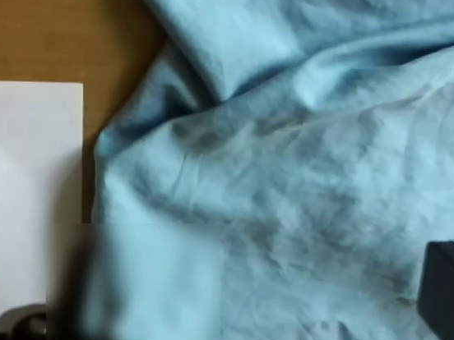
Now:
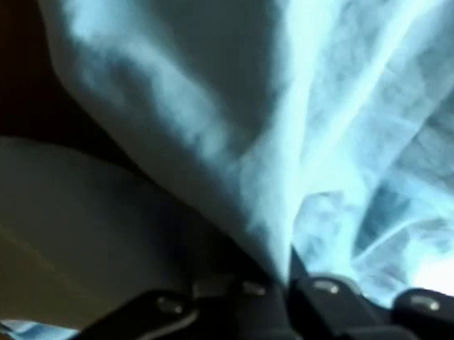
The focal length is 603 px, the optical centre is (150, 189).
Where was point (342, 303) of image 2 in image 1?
on the gripper
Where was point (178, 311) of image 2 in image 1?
on the gripper
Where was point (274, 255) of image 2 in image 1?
moved
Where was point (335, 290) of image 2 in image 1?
on the gripper
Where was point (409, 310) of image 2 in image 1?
on the gripper
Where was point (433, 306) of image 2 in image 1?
on the gripper
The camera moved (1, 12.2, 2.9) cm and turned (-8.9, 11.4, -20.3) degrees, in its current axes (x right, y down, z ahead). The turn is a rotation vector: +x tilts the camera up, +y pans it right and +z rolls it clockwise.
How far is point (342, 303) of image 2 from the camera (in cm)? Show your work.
Match in image 1: it moves with the camera, so can't triangulate
Estimated depth ~ 12.2 cm
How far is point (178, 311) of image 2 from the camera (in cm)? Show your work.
Match in image 1: it moves with the camera, so can't triangulate
Estimated depth ~ 11.9 cm
